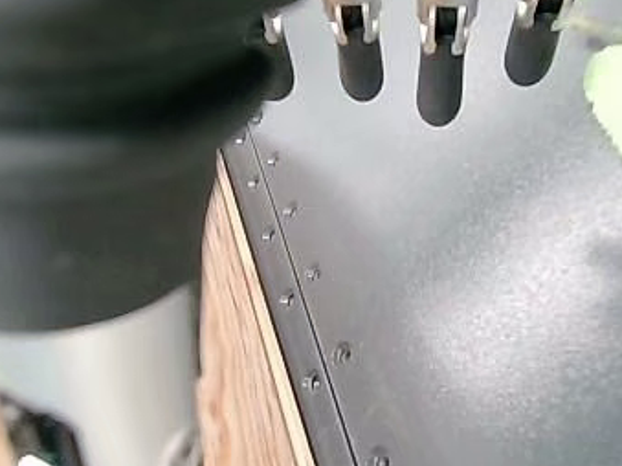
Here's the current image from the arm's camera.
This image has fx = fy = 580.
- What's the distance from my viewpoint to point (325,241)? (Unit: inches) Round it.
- 11in
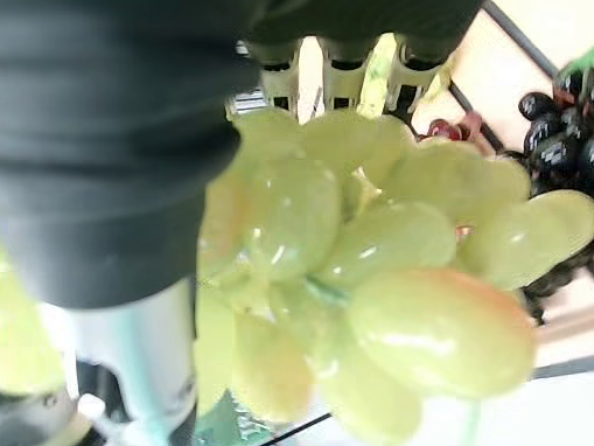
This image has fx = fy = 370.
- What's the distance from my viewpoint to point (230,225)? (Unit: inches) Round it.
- 3in
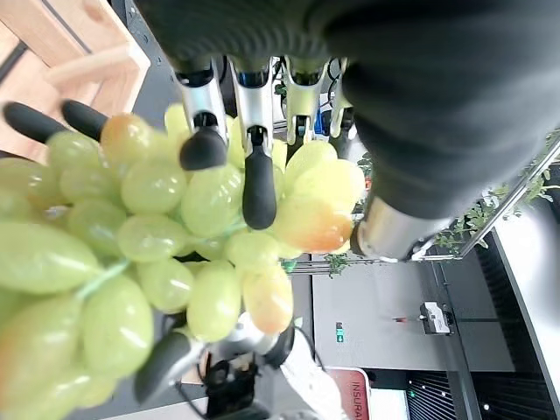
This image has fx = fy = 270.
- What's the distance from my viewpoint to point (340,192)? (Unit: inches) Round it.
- 5in
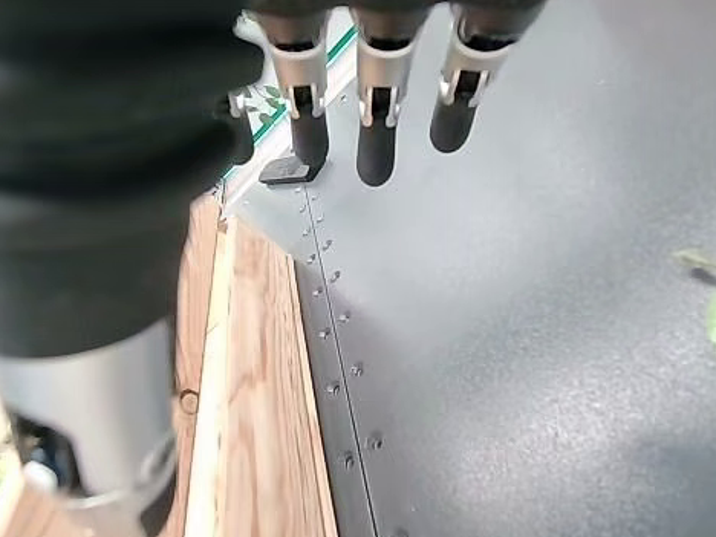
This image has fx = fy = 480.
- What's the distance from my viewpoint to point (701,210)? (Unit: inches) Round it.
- 8in
